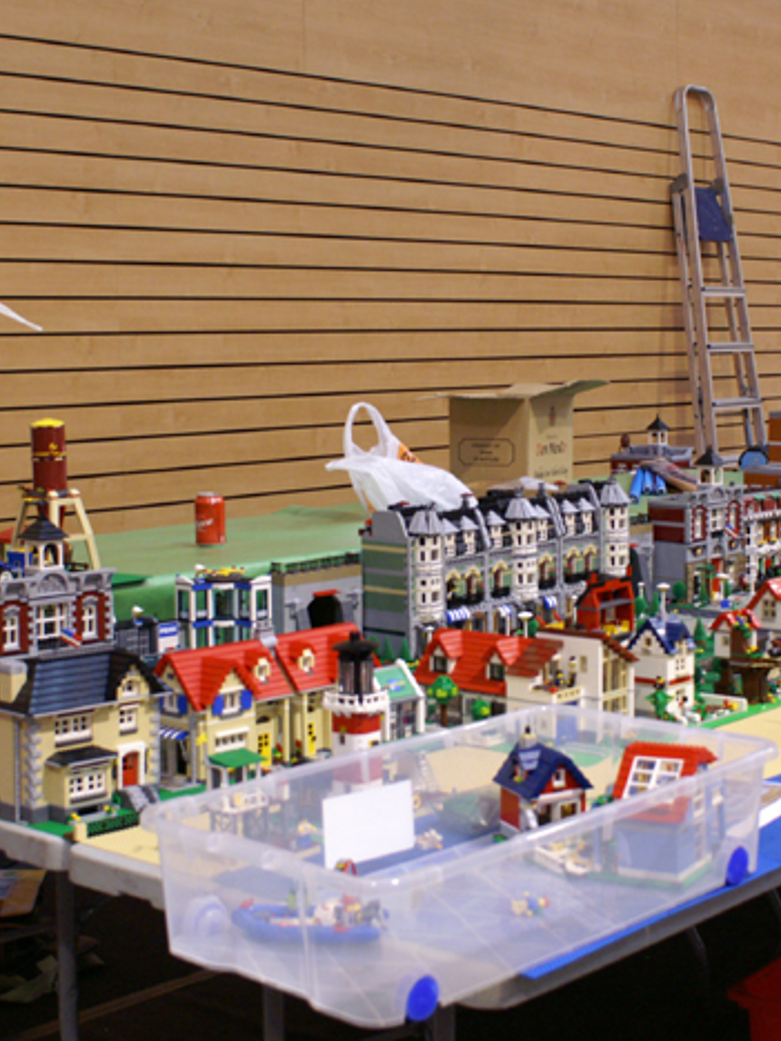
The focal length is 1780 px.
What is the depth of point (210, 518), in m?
3.963
